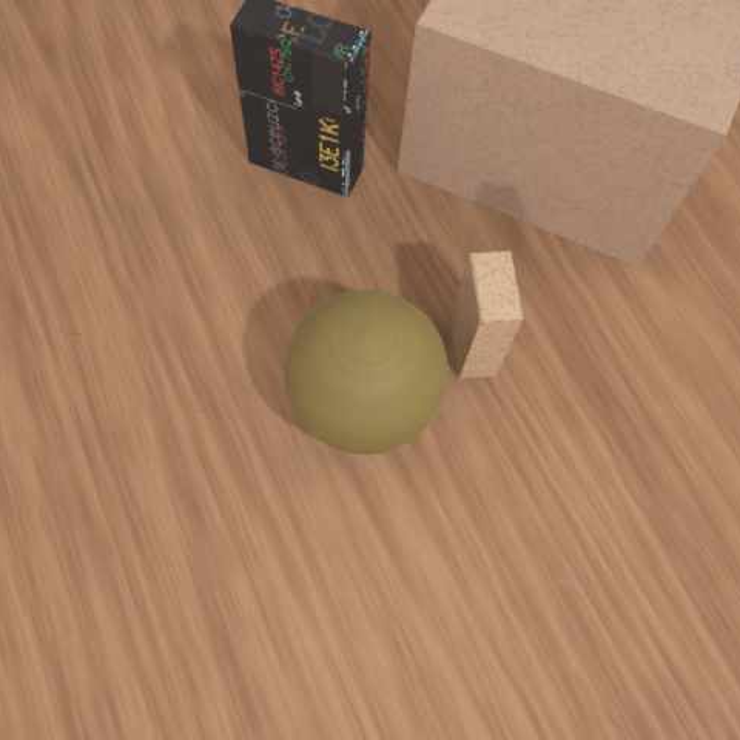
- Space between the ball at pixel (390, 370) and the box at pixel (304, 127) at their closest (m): 0.062
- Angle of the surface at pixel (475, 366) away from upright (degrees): 0
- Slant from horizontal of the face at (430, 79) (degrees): 90
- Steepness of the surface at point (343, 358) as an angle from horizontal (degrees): 22
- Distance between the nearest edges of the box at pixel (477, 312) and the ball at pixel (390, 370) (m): 0.010
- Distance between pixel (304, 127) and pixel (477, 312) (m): 0.103
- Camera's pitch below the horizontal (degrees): 67
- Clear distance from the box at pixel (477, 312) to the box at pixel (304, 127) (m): 0.068
